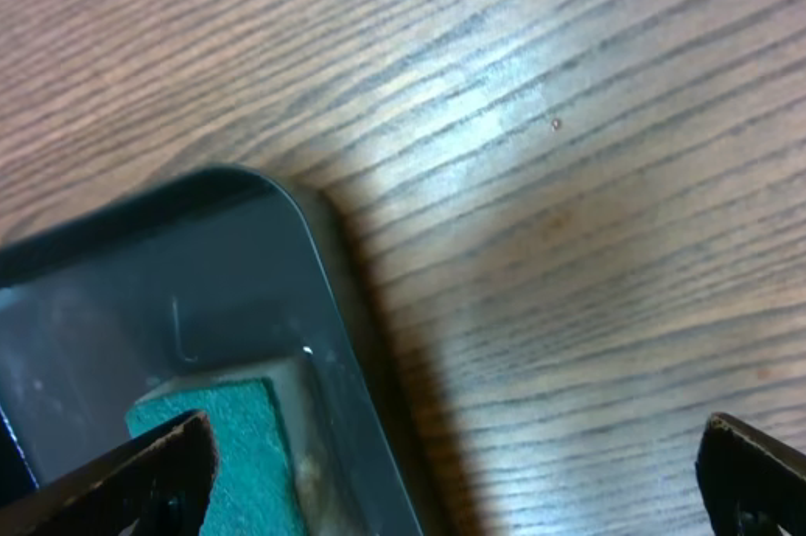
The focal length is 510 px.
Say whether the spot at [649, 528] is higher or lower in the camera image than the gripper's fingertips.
Lower
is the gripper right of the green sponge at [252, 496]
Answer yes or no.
Yes
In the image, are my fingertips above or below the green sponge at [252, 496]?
Above
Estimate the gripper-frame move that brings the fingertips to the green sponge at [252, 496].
Left 6.9 cm, down 7.5 cm, forward 4.9 cm
